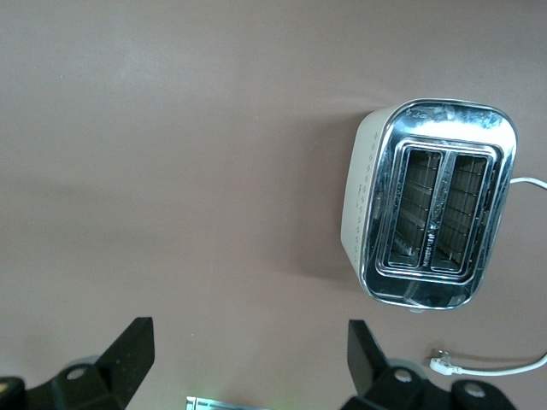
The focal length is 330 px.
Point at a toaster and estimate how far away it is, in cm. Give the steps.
Location: (432, 162)
Edge pixels: (403, 305), (444, 99)
Size in pixels = sqrt((444 - 403)^2 + (305 - 99)^2) = 210 px
True size: about 24.6 cm
Distance from the camera = focal length * true size / size in pixels = 330 * 24.6 / 210 = 38.7 cm
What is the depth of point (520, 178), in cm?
54.6
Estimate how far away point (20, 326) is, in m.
0.639
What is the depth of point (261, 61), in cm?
52.5
